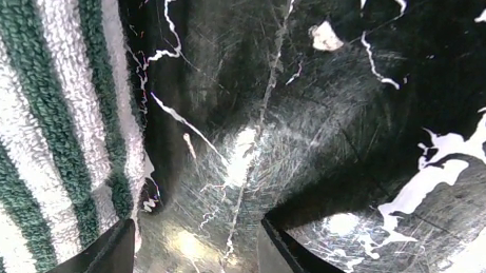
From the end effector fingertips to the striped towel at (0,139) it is 7.3cm.
